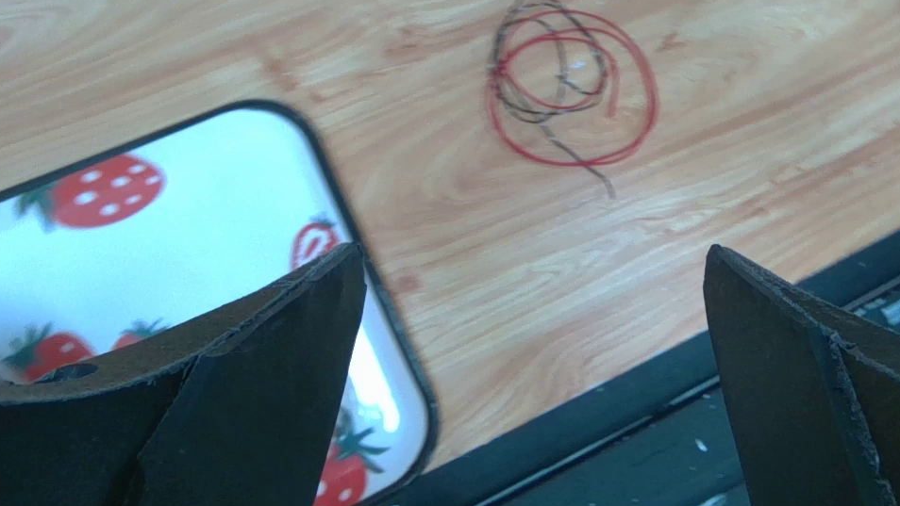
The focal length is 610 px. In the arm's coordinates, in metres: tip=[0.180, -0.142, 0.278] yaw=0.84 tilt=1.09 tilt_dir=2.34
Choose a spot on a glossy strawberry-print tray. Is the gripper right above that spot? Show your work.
Glossy strawberry-print tray: pixel (108, 251)
Going straight down, the gripper lands at: (480, 293)
Gap right in the picture ≈ -0.233 m
Gap up in the picture ≈ 0.021 m
Picture right, in the arm's axes = (cos(yaw), sin(yaw)) = (cos(0.84), sin(0.84)) = (0.667, 0.745)
Picture up, in the arm's axes = (-sin(yaw), cos(yaw)) = (-0.745, 0.667)
Move = gap right · picture right + gap up · picture up = -0.233 · (0.667, 0.745) + 0.021 · (-0.745, 0.667) = (-0.171, -0.160) m
Goal = tip + move = (0.180, -0.142) + (-0.171, -0.160) = (0.009, -0.302) m
Distance to move = √((-0.171)² + (-0.160)²) = 0.234 m
Lined up (within 0.02 m)? 0.234 ≥ 0.02, so no
